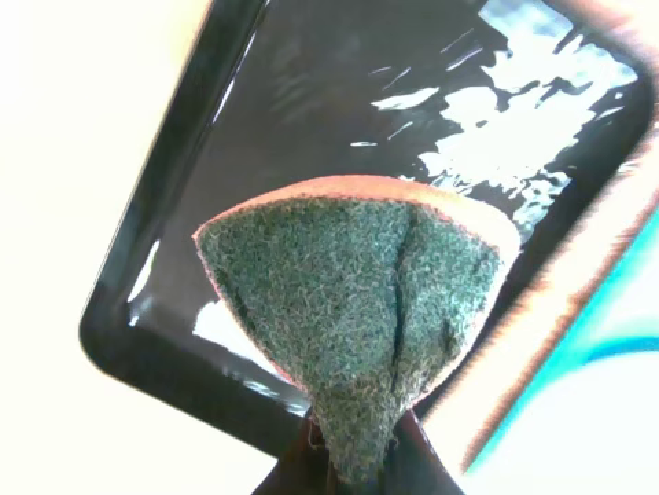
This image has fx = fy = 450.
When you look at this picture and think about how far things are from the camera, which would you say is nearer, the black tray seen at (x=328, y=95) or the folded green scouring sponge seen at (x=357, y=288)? folded green scouring sponge
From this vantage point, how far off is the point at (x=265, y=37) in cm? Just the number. 21.2
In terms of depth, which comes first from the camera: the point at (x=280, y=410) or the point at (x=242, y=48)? point at (x=242, y=48)
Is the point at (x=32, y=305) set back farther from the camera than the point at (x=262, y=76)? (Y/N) Y.
